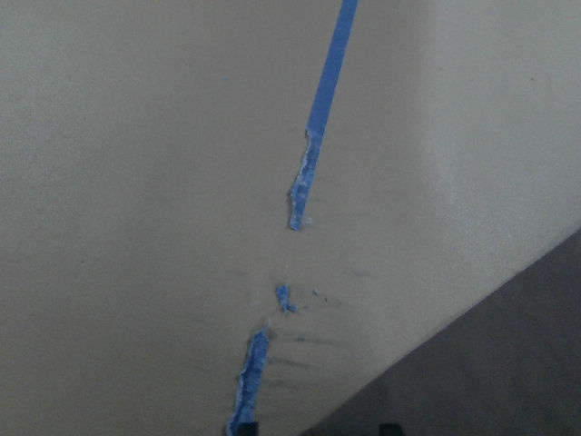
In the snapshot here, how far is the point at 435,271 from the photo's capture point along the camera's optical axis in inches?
7.58

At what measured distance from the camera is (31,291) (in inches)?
6.77

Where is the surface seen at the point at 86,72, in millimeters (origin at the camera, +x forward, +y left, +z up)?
(231, 112, 81)

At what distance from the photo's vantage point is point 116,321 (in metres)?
0.169

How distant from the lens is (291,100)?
0.234 metres

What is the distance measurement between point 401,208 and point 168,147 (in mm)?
120

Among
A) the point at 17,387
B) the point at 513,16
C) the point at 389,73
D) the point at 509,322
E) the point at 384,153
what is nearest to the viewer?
the point at 17,387

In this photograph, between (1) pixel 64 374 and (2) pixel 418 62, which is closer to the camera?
(1) pixel 64 374

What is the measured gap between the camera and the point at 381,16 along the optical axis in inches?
10.85

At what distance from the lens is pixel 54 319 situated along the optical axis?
0.550 ft

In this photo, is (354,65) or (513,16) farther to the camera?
(513,16)

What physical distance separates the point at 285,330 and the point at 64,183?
12.3 centimetres

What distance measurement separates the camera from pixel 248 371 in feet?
0.542

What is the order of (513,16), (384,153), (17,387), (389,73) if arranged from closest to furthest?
(17,387)
(384,153)
(389,73)
(513,16)

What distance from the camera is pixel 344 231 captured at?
19.8 centimetres

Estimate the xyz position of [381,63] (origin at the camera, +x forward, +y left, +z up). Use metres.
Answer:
(0.255, -0.055, 0.095)

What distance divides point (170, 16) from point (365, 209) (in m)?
0.171

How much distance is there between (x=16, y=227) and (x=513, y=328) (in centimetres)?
22.1

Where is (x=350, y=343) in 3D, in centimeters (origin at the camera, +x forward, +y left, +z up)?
(17.4, -2.5, -5.1)

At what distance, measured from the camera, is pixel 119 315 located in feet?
0.560

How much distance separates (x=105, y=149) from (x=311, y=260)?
115mm

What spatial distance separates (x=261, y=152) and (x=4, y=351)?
13.8 centimetres

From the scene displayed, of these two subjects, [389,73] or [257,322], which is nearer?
[257,322]
